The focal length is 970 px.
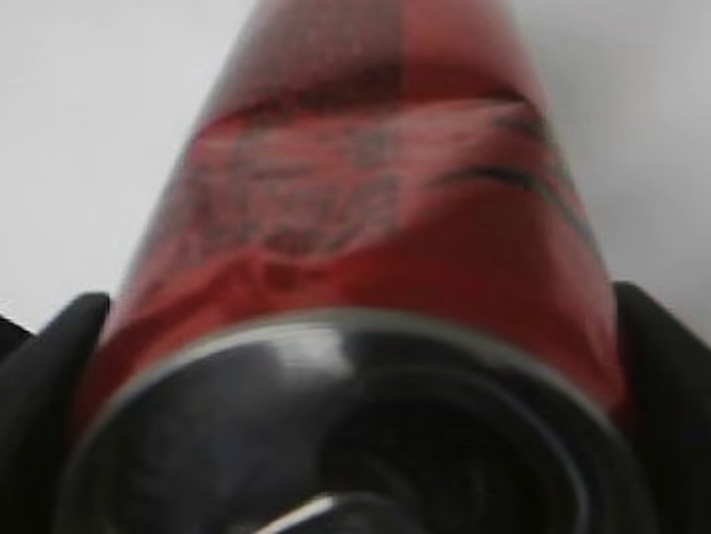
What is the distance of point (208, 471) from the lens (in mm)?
82

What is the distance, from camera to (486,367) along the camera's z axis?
7.8 centimetres

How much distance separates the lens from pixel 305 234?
0.284 ft

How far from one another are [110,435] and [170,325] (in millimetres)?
11

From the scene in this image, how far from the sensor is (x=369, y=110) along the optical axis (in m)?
0.108

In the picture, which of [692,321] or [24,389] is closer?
[24,389]

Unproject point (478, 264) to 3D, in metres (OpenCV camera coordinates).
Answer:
(0.011, 0.000, 0.085)

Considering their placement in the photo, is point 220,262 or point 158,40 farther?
point 158,40

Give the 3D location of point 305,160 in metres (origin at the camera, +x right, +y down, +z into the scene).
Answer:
(-0.005, -0.011, 0.099)

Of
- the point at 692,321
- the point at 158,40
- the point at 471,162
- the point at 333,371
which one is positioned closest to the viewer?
the point at 333,371

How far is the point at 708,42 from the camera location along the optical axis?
217 millimetres

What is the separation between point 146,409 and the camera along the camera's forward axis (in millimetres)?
81

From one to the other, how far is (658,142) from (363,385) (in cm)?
17.2

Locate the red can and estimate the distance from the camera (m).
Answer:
(365, 303), 0.078 m

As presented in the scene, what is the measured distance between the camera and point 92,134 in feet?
0.811

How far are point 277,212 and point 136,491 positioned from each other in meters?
0.027

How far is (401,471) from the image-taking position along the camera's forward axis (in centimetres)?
8.3

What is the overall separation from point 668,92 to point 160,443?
17.6 cm
